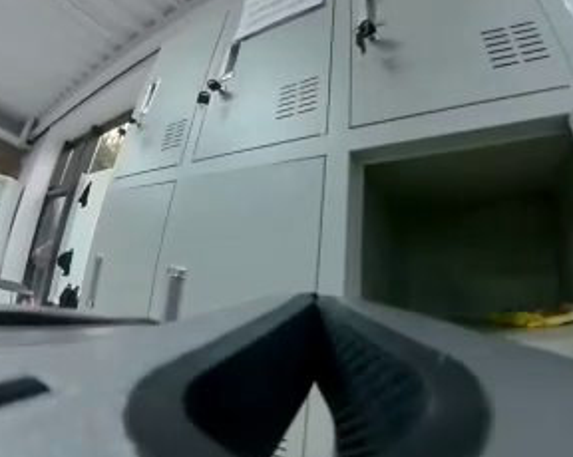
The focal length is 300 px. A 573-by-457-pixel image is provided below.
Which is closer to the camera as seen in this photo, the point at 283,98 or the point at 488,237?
the point at 283,98

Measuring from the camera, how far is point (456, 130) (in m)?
0.26

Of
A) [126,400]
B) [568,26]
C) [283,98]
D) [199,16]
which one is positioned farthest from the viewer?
[199,16]

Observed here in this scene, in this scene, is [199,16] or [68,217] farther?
[68,217]

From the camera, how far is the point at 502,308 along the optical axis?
51.9 cm

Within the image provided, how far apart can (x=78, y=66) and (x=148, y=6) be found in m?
1.26

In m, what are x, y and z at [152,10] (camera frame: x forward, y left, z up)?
(1.709, 1.017, 1.487)

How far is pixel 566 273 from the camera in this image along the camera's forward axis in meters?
0.42

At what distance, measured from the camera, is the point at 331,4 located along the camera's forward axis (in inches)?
15.95

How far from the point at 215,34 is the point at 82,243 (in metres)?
2.56

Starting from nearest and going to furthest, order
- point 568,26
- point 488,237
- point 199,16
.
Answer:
1. point 568,26
2. point 488,237
3. point 199,16

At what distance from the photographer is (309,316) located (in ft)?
0.38

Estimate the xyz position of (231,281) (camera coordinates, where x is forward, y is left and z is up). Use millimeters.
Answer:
(388, 68, -67)

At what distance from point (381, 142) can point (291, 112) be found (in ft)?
0.49

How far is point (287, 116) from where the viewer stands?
40.1 cm

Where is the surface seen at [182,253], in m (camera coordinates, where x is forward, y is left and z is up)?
(0.456, 0.156, -0.040)

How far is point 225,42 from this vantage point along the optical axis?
555mm

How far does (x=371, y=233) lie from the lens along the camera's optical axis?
37.4cm

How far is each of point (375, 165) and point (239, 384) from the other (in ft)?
1.01

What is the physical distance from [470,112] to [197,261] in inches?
15.49

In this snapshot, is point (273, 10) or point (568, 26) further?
point (273, 10)

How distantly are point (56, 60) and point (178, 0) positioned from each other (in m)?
1.66

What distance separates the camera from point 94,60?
2.28 m
